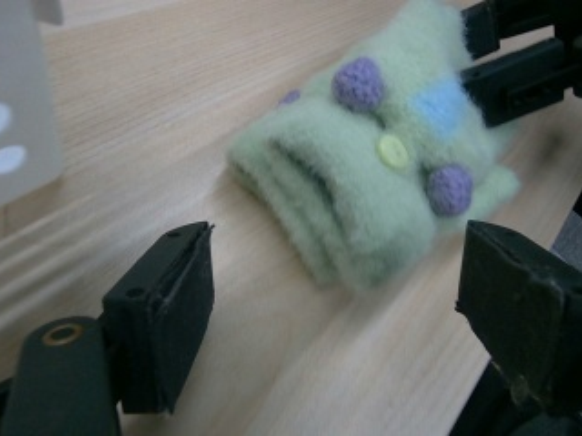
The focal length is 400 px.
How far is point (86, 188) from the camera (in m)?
0.119
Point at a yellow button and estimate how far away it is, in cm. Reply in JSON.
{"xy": [391, 149], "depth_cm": 12.1}
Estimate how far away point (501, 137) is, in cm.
15.9
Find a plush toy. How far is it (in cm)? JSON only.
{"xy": [368, 158], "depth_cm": 11.8}
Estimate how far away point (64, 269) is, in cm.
10.7
